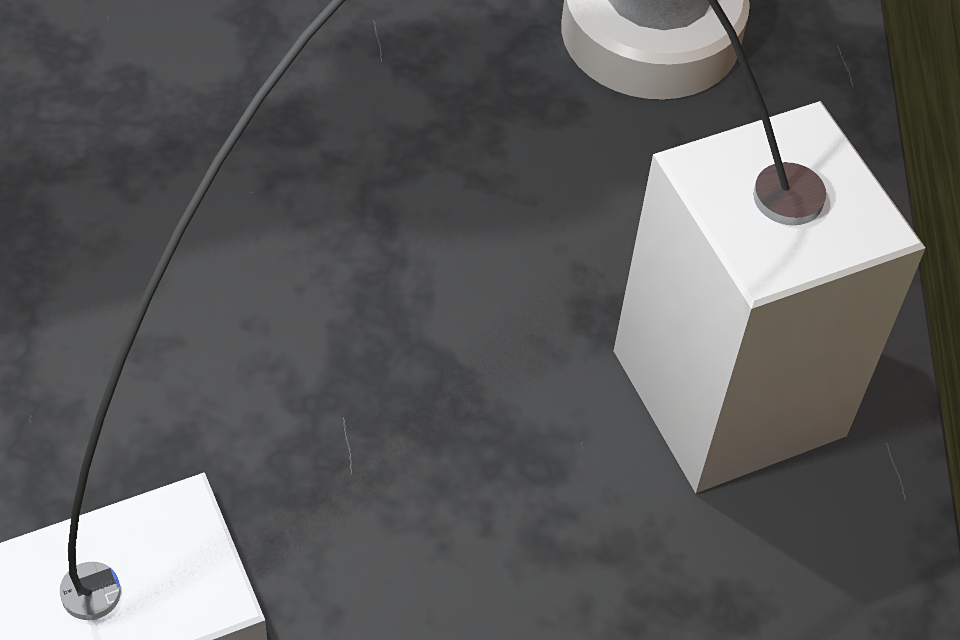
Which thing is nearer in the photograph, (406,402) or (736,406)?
(736,406)

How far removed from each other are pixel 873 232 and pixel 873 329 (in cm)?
5.6

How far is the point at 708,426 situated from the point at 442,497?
0.126 m

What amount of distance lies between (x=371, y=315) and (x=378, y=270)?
27 mm

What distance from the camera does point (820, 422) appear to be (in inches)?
32.58

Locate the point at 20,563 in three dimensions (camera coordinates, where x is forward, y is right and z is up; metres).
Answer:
(0.763, -0.193, -0.102)

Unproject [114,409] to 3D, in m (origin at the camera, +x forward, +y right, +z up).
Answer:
(0.843, -0.169, -0.041)

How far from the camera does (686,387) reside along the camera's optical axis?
80.1 cm

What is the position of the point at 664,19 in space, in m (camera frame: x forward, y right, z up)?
(0.945, 0.096, 0.156)

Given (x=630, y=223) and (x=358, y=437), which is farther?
(x=630, y=223)

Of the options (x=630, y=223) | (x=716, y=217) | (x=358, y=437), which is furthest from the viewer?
(x=630, y=223)

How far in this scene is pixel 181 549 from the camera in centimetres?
77.1

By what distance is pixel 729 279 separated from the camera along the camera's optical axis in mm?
722

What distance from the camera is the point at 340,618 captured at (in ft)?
2.587

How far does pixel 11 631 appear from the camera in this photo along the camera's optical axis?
0.746m

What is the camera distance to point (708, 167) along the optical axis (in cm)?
74.9

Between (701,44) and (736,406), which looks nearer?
(736,406)

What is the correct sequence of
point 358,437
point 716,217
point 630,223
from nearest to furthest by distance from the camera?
point 716,217 < point 358,437 < point 630,223

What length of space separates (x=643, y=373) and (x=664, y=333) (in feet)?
0.147

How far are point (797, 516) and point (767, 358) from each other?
11.0 centimetres

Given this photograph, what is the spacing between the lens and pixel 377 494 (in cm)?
82.4

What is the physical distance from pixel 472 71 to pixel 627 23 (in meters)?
0.087

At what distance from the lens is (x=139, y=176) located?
922 mm
